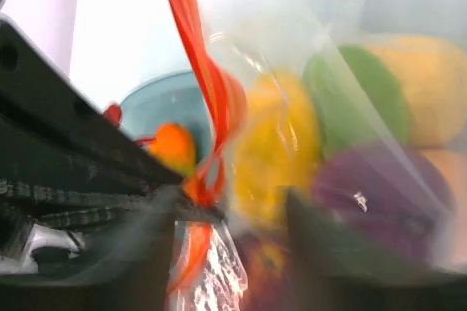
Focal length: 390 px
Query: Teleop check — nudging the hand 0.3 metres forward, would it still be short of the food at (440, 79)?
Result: nope
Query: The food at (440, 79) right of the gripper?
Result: yep
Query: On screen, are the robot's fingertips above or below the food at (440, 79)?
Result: below
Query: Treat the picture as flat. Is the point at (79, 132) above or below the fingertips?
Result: above
